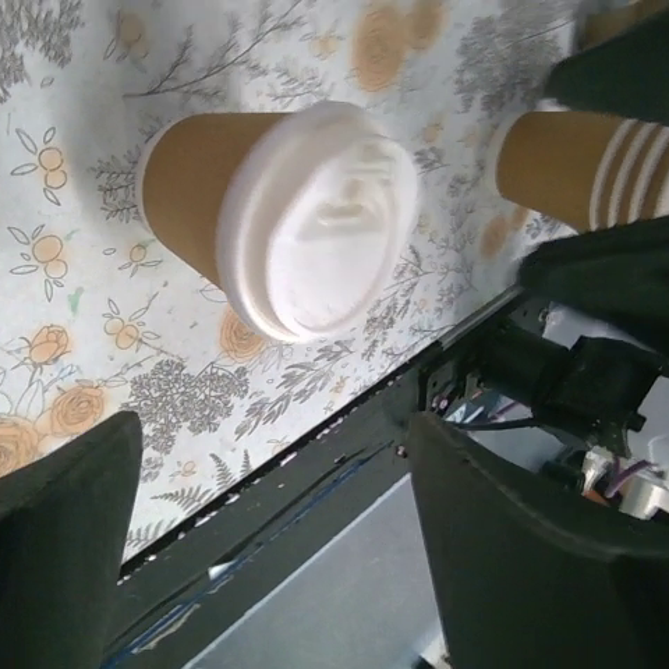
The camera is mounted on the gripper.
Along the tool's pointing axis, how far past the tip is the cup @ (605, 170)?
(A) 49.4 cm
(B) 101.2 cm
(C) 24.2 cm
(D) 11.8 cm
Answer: (C)
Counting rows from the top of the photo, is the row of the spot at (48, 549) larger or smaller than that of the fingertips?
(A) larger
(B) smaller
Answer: (A)
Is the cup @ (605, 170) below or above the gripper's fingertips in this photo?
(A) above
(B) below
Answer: (A)
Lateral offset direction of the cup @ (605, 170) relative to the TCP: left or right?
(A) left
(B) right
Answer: (B)
